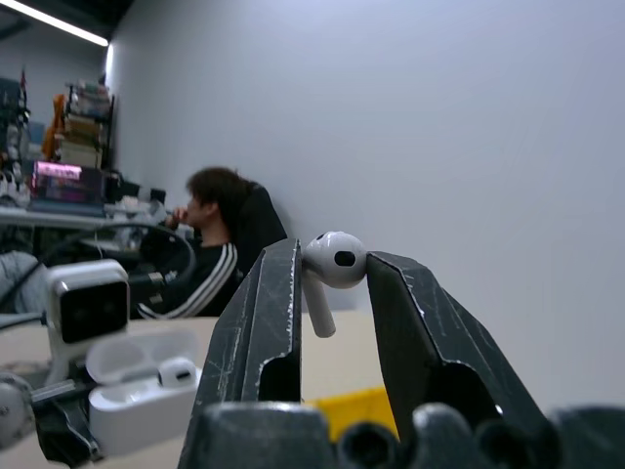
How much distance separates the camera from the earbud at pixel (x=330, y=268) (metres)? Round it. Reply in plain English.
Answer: Estimated at 0.10 meters.
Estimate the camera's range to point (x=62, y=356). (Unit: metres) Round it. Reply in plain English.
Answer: I'd estimate 0.23 meters.
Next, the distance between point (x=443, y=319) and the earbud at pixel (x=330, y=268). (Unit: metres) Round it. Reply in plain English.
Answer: Best guess: 0.04 meters.
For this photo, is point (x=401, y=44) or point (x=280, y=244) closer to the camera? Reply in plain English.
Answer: It's point (x=280, y=244).
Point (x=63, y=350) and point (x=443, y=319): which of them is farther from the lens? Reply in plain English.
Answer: Point (x=63, y=350) sits farther back.
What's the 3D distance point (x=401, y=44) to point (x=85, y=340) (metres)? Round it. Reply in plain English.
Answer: roughly 0.97 meters
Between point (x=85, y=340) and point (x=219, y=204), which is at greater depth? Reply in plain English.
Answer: Farther: point (x=219, y=204)
